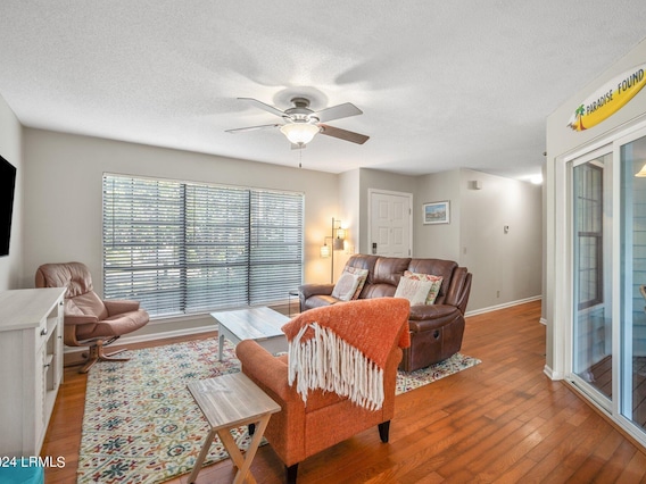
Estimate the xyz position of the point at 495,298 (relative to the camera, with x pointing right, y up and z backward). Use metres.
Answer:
(3.13, -1.02, -5.65)

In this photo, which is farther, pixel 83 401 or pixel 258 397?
pixel 83 401

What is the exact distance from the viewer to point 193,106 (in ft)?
9.62

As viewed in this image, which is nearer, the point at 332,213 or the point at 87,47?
the point at 87,47

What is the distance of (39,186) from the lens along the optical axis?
3.68 metres

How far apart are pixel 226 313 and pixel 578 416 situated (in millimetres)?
3348

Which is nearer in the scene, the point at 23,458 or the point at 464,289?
the point at 23,458

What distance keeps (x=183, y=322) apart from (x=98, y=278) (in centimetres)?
114

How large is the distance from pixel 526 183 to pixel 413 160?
9.96ft

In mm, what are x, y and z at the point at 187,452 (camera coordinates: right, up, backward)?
(-835, -1307, -2034)

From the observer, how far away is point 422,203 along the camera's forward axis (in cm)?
595

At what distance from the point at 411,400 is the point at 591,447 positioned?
1.18 m

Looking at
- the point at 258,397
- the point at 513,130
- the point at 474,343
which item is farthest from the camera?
the point at 474,343

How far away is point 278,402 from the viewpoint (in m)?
1.69

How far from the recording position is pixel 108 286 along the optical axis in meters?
4.06

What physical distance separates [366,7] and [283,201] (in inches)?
151

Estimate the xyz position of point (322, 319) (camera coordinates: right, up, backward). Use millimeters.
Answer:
(1, -375, -1544)

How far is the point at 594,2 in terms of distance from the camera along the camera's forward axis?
1555 mm

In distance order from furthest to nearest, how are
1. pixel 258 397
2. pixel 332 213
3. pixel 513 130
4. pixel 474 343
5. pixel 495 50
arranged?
pixel 332 213
pixel 474 343
pixel 513 130
pixel 495 50
pixel 258 397

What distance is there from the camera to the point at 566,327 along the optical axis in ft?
9.27

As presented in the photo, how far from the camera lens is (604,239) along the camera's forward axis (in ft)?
7.89

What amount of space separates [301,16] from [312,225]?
3.95 metres

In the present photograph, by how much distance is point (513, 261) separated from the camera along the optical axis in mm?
5978
